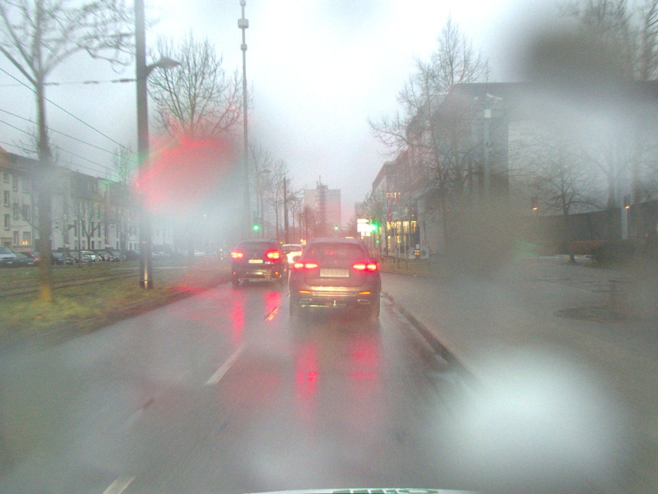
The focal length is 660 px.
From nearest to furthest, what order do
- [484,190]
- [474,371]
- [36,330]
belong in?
[474,371] < [36,330] < [484,190]

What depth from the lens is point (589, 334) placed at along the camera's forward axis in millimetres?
10241

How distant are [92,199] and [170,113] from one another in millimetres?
57319

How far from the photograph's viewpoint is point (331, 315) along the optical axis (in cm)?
1263

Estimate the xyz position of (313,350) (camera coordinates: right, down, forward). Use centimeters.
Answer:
(-28, 187, 1261)

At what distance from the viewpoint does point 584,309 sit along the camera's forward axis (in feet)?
43.9

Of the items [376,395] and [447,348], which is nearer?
[447,348]

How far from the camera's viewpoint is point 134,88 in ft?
61.0

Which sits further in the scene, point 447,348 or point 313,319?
point 313,319

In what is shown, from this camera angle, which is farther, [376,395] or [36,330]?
[376,395]

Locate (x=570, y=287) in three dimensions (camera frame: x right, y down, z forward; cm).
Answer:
(725, 115, 1974)

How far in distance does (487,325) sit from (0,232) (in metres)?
75.2

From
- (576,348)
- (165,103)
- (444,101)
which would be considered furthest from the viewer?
(444,101)

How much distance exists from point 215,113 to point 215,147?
1.77m

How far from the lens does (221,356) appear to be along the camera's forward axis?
8.90 metres

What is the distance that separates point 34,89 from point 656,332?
12114 mm

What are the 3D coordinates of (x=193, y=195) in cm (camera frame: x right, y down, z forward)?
(-531, -194, 2623)

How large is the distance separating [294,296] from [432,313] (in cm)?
363

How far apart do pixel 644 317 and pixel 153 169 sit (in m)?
13.2

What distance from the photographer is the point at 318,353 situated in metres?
12.6

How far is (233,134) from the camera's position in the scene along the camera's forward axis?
2785 centimetres

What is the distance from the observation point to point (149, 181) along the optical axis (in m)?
18.9

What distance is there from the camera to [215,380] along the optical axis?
7.52m
